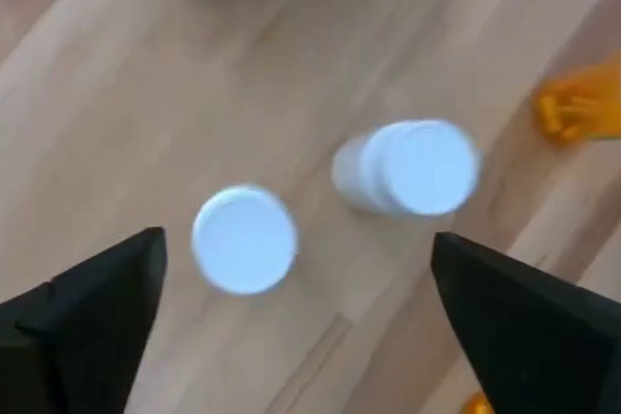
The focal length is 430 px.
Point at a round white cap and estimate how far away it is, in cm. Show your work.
Position in the image: (244, 228)
Endpoints: (245, 186), (245, 293)
Apparent size = 293 - 186 = 107 px
Actual size ~ 3.7 cm
Distance = focal length * actual size / apparent size = 430 * 3.7 / 107 = 14.9 cm
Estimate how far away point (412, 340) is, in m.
0.226
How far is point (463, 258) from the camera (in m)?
0.093
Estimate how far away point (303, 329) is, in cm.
22.0
